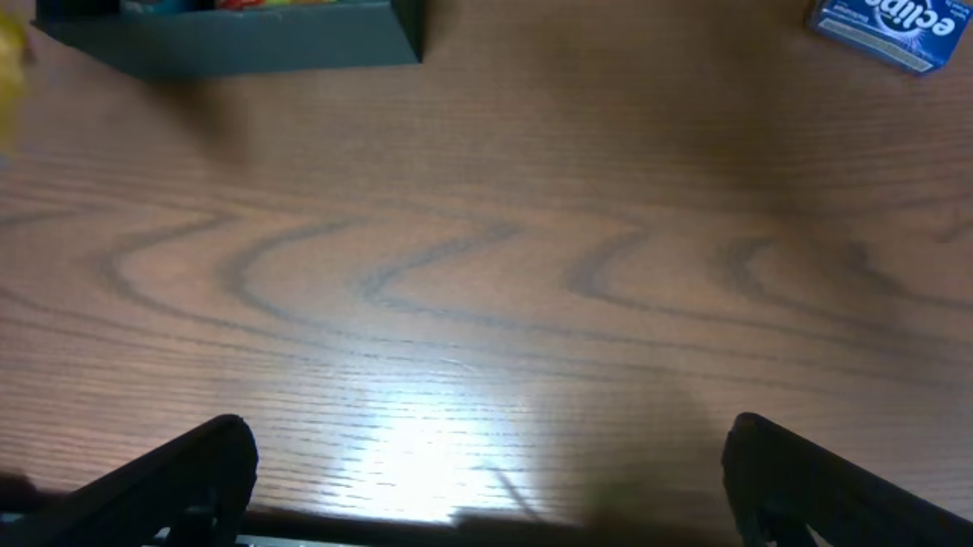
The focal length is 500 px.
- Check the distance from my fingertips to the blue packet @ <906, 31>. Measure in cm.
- 35.6 cm in a straight line.
